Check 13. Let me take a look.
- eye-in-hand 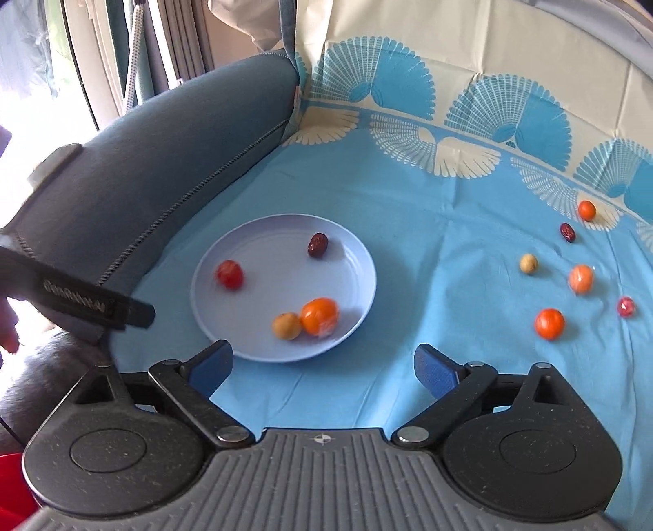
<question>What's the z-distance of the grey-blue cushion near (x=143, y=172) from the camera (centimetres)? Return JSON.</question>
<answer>{"value_cm": 32.5}</answer>
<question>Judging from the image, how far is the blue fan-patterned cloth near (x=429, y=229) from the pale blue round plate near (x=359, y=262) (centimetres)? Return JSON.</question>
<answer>{"value_cm": 12.5}</answer>
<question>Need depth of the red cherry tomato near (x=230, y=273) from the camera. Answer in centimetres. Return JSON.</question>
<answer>{"value_cm": 32.4}</answer>
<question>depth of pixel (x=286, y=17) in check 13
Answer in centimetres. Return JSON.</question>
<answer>{"value_cm": 49.7}</answer>
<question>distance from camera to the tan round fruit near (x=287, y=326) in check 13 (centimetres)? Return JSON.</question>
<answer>{"value_cm": 28.3}</answer>
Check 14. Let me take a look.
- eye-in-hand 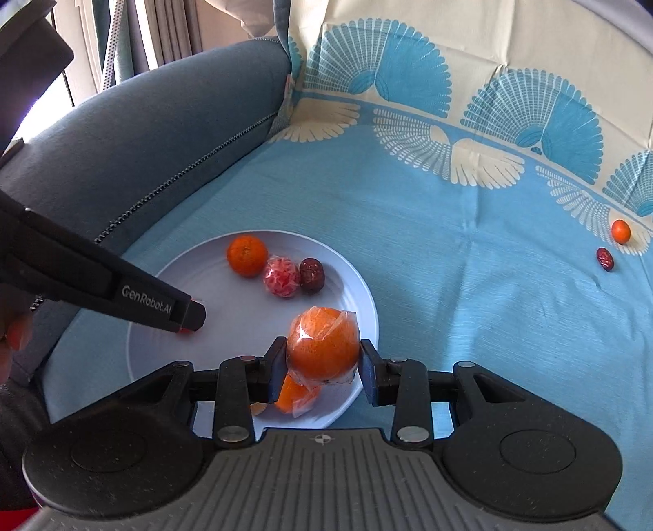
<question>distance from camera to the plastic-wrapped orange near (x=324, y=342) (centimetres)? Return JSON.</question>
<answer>{"value_cm": 12.4}</answer>
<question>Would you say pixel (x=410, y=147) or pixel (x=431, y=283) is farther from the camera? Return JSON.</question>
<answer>{"value": "pixel (x=410, y=147)"}</answer>
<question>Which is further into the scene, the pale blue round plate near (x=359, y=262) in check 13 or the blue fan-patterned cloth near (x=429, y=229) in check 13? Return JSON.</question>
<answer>{"value": "blue fan-patterned cloth"}</answer>
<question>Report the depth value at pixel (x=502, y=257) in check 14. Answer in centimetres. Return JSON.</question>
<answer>{"value_cm": 29.2}</answer>
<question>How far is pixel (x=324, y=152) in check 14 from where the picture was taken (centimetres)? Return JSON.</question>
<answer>{"value_cm": 42.9}</answer>
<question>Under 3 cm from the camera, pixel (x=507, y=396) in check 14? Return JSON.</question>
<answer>{"value": false}</answer>
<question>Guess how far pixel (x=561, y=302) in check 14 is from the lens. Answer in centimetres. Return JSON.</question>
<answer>{"value_cm": 25.0}</answer>
